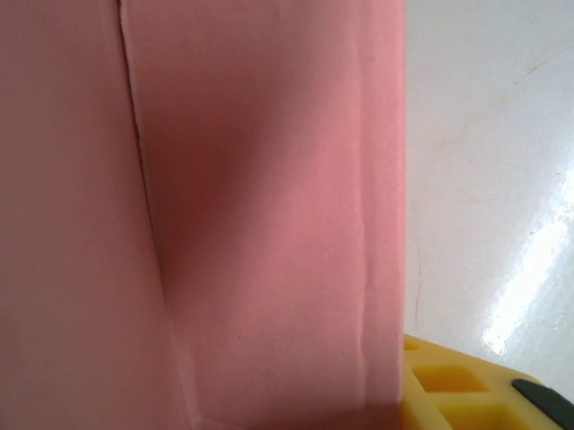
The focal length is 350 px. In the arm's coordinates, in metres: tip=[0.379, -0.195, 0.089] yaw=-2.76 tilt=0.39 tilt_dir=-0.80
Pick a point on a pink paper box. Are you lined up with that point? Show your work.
Pink paper box: pixel (249, 313)
Going straight down, the gripper lands at: (293, 345)
Offset right in the picture ~ -0.001 m
Offset up in the picture ~ 0.023 m
Picture right, in the arm's axes = (cos(yaw), sin(yaw)) = (cos(-2.76), sin(-2.76)) = (-0.928, -0.372)
Picture up, in the arm's axes = (-sin(yaw), cos(yaw)) = (0.372, -0.928)
Move = offset right * picture right + offset up * picture up = -0.001 * (-0.928, -0.372) + 0.023 * (0.372, -0.928) = (0.009, -0.021) m
Goal = tip + move = (0.379, -0.195) + (0.009, -0.021) = (0.388, -0.216) m
Distance to move = sqrt(0.009**2 + (-0.021)**2) = 0.023 m
Lined up (within 0.02 m)? 0.023 >= 0.02, so no
